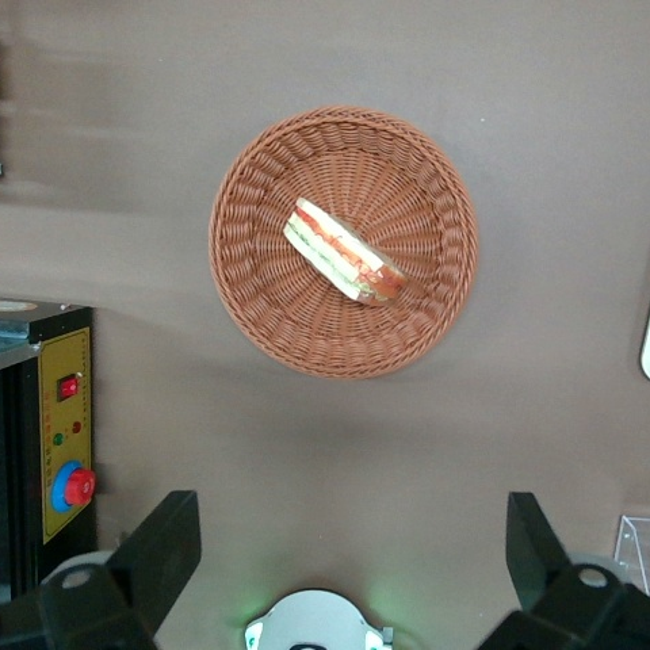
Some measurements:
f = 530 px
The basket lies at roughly sixty-one centimetres from the camera.
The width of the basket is twenty-nine centimetres.
